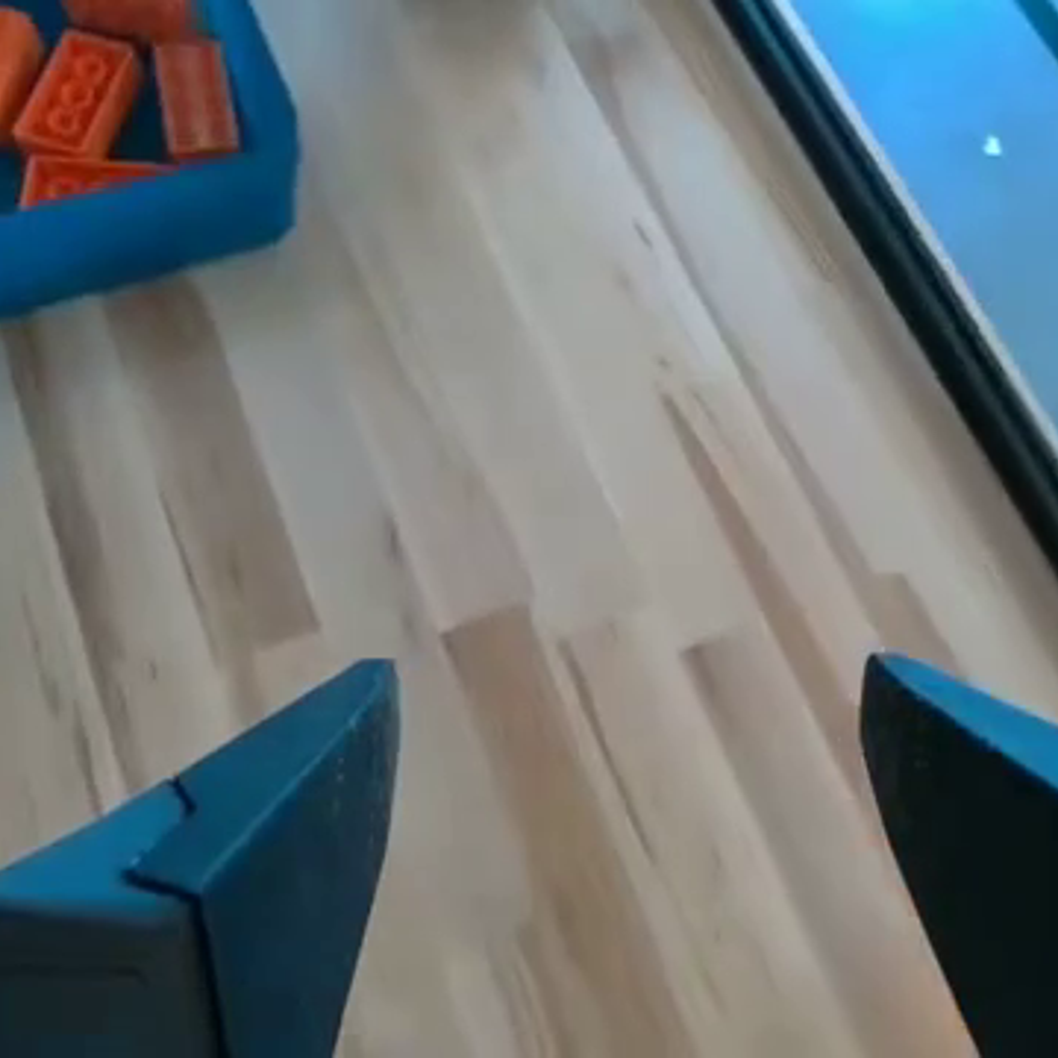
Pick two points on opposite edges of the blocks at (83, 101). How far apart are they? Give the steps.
Real size ≈ 4.1 cm
Endpoints: (40, 81), (125, 121)
Size in pixels = √((125 - 40)² + (121 - 81)²) = 94 px
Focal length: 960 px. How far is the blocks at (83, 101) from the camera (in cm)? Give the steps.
Distance = focal length × real size / size in pixels = 960 × 4.1 / 94 = 41.9 cm
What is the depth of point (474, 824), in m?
0.378
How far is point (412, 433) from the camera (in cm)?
43.1
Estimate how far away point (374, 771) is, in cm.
9.4
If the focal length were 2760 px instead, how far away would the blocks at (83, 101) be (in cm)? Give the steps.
Distance = focal length × real size / size in pixels = 2760 × 4.1 / 94 = 120.4 cm
